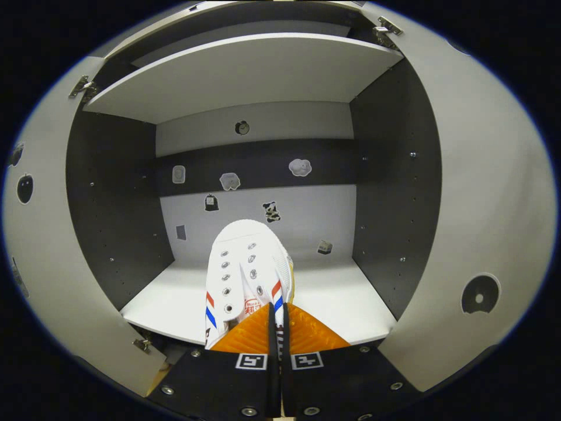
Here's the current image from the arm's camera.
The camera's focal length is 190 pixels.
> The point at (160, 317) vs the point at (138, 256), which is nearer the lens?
The point at (160, 317)
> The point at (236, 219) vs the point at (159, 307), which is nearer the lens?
The point at (159, 307)
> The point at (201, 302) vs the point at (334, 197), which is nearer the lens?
The point at (201, 302)
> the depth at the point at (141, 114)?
About 11.0in
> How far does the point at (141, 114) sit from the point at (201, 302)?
About 19.2in
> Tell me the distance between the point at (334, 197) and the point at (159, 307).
About 18.8in
